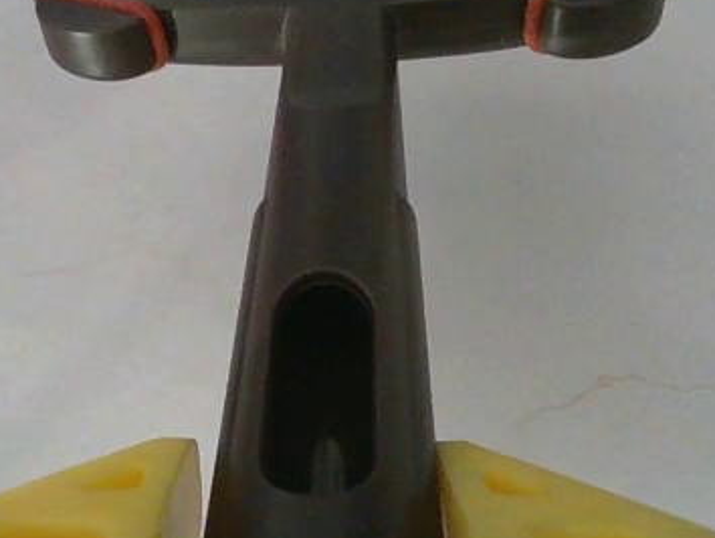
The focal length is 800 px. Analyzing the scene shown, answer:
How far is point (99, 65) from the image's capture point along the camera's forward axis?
148 mm

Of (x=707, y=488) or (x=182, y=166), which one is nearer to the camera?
(x=707, y=488)

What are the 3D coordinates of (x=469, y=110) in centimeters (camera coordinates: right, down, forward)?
(4.4, -6.3, 31.3)

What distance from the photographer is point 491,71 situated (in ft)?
1.05

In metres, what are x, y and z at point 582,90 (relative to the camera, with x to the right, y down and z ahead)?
(0.085, -0.068, 0.303)

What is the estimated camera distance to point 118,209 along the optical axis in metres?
0.34

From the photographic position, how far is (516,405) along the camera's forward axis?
0.821ft

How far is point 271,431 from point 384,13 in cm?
8.2

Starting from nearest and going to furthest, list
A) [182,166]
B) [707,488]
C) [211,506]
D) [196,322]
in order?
1. [211,506]
2. [707,488]
3. [196,322]
4. [182,166]

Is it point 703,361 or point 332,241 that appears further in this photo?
point 703,361

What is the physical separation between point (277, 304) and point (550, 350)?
17.6cm

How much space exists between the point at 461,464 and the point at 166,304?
23.5 cm

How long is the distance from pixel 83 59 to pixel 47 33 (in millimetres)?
10

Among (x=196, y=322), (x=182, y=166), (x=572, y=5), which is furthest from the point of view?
(x=182, y=166)

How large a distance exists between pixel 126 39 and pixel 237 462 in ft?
0.31

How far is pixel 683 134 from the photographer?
282 millimetres

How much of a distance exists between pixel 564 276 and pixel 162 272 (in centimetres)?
15.3

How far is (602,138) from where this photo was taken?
29.0cm

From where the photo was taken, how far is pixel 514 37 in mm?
147

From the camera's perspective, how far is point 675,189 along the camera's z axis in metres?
0.27

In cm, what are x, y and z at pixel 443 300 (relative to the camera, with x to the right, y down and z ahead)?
(2.9, 1.0, 27.5)

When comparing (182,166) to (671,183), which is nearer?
(671,183)

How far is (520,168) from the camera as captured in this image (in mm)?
293
